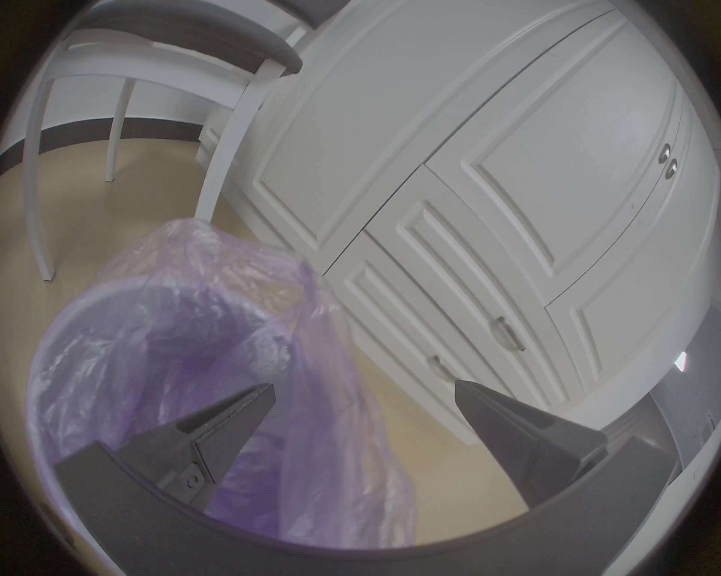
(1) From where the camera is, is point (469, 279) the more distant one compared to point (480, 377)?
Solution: No.
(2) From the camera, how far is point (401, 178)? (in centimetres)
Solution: 35.4
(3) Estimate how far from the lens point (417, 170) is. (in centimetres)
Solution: 33.5
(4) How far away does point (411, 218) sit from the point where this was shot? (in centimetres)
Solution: 37.2
